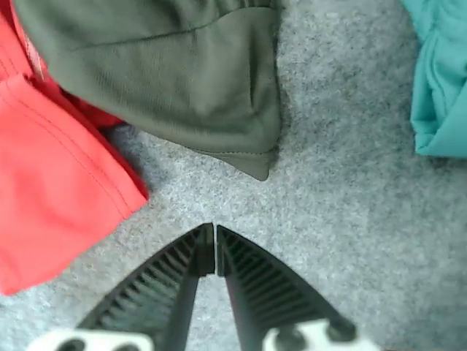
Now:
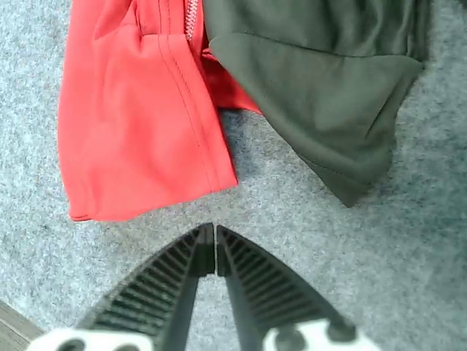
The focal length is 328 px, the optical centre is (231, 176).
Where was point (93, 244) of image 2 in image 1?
[49, 305]
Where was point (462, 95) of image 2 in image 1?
[331, 20]
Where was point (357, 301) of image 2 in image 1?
[309, 268]
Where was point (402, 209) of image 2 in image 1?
[317, 161]
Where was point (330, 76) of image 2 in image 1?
[188, 56]
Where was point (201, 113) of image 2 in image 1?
[79, 144]
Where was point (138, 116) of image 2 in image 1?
[18, 172]
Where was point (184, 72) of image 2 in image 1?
[41, 110]
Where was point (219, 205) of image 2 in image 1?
[148, 223]
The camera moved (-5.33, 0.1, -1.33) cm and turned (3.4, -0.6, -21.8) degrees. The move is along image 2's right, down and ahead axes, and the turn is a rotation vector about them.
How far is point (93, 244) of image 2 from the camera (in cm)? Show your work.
In image 1: (49, 305)
Lens distortion: small
Without the rotation = (49, 305) rotated by (-3.4, 0.6, 21.8) degrees = (11, 249)
Disparity in x = 11 - 93 = -82 px
Pixels from centre = 11 - 231 = -220 px
Depth = (focal length * move right - pixels from centre * move ahead) / disparity = (328 * (-5.33) - (-220) * (-1.33)) / (-82) = (-1748.24 - 292.6) / (-82) = -2040.84 / (-82) = 24.9 cm
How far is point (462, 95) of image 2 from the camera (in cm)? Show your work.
In image 1: (331, 20)
Lens distortion: small
Without the rotation = (331, 20) rotated by (-3.4, 0.6, 21.8) degrees = (379, 90)
Disparity in x = 379 - 462 = -83 px
Pixels from centre = 379 - 231 = 148 px
Depth = (focal length * move right - pixels from centre * move ahead) / disparity = (328 * (-5.33) - 148 * (-1.33)) / (-83) = (-1748.24 - (-196.84)) / (-83) = -1551.4 / (-83) = 18.7 cm
